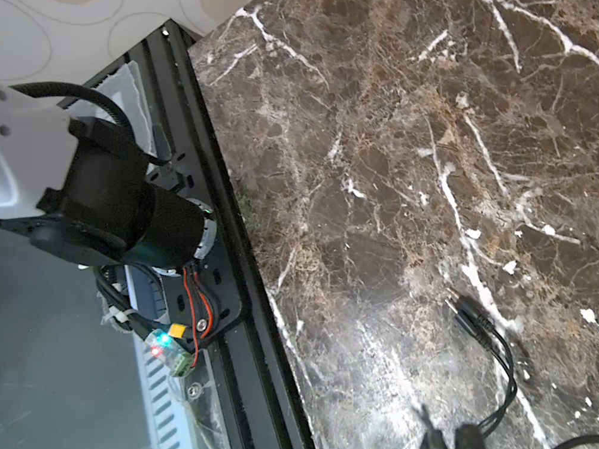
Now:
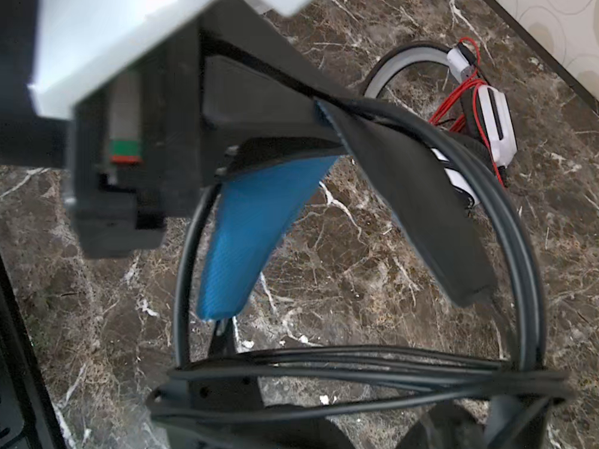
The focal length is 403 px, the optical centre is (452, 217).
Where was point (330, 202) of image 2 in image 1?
[569, 49]
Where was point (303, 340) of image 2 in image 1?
[548, 231]
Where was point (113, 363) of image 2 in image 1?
[322, 249]
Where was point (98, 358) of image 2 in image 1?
[306, 243]
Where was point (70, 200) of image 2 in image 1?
moved
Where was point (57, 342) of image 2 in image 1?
[268, 224]
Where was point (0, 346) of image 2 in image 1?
[219, 225]
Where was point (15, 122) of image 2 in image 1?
moved
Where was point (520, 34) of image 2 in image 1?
out of view
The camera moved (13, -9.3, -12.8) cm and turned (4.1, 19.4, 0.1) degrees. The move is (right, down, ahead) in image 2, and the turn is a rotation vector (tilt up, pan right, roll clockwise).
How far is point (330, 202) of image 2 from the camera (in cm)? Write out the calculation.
Match in image 1: (569, 49)
Lens distortion: small, but non-square pixels can throw off triangulation
Estimated depth ≈ 50.0 cm
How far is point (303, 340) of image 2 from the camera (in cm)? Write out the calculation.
Match in image 1: (548, 231)
Lens distortion: small, but non-square pixels can throw off triangulation
Estimated depth ≈ 43.6 cm
